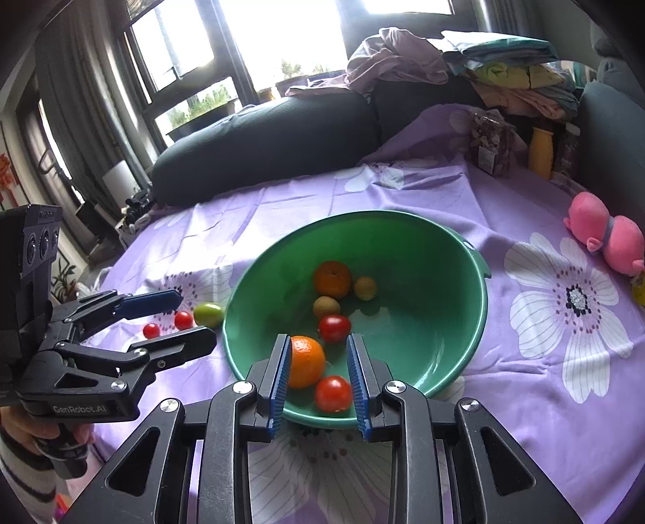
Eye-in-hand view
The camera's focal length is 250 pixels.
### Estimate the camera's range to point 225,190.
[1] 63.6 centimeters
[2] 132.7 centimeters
[1]

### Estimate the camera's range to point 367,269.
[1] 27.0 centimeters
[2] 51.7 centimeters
[1]

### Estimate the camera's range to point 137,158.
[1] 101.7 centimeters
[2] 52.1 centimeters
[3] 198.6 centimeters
[1]

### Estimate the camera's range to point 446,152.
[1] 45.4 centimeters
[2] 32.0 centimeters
[1]

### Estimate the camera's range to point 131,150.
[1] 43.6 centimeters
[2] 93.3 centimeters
[2]

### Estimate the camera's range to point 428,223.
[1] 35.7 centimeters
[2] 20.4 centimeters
[2]

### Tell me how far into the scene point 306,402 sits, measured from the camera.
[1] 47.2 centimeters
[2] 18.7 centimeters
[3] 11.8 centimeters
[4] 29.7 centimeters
[2]

